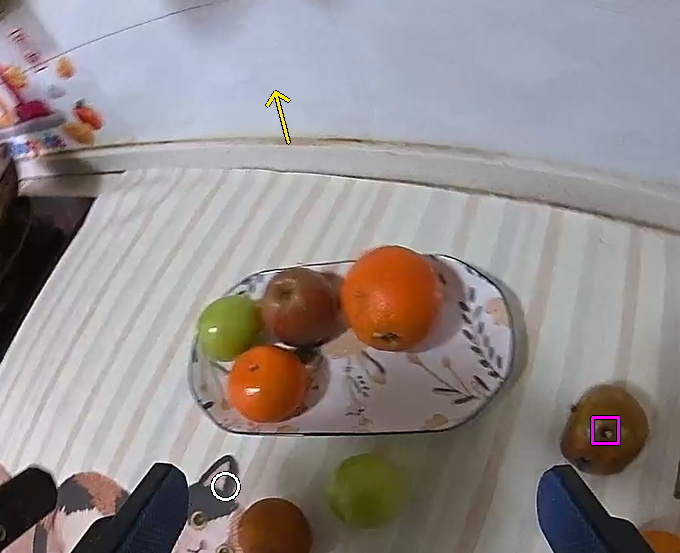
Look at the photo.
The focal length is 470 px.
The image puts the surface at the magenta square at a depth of 25.2 centimetres.
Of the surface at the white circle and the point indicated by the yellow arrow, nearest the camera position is the surface at the white circle.
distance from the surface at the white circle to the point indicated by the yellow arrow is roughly 39.0 centimetres
